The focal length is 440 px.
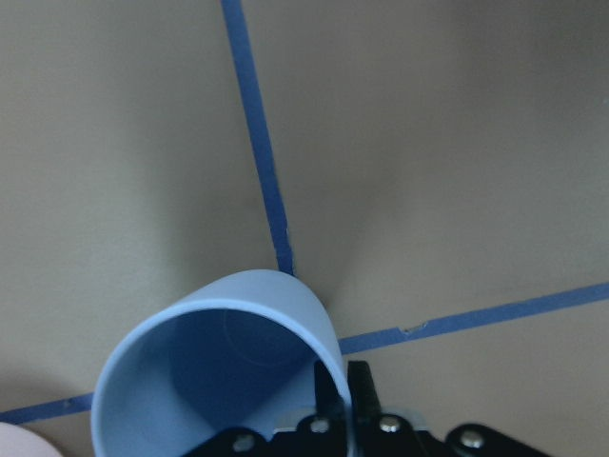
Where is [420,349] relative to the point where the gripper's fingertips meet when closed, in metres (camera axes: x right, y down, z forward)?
(0.061, 0.021, 0.125)

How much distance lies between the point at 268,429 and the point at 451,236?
15.6 centimetres

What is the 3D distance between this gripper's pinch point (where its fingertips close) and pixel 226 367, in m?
0.10

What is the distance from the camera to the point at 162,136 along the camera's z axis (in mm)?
252

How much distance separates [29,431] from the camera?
0.883 ft

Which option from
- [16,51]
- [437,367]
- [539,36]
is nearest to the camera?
[16,51]

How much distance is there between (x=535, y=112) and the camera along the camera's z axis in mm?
266

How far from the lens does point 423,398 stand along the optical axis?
0.960ft

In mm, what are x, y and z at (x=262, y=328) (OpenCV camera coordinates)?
(-28, 60, 263)

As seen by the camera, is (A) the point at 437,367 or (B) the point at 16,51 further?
(A) the point at 437,367

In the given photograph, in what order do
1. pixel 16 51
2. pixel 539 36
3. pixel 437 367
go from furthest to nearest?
pixel 437 367
pixel 539 36
pixel 16 51

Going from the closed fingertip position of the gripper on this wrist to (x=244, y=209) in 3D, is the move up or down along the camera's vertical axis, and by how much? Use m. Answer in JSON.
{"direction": "up", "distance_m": 0.069}

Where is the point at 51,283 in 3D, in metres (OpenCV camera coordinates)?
(-0.152, 0.033, 0.260)

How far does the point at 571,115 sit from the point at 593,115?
15 millimetres

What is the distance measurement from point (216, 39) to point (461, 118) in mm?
149

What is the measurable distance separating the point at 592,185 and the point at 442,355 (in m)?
0.14

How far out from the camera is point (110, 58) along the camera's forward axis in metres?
0.24

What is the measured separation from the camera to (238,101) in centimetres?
25.2

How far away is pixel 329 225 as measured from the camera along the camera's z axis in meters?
0.27

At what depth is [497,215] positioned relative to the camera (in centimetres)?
27.4

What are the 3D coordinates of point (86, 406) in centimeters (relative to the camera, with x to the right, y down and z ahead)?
(-13.9, 11.1, 27.3)

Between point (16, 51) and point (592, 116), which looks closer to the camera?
point (16, 51)

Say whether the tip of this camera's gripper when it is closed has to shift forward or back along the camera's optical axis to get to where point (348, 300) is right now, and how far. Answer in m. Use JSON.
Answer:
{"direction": "forward", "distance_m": 0.115}

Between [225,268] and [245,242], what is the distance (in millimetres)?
20

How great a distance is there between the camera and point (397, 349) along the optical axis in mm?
285

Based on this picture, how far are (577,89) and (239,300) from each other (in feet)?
0.80
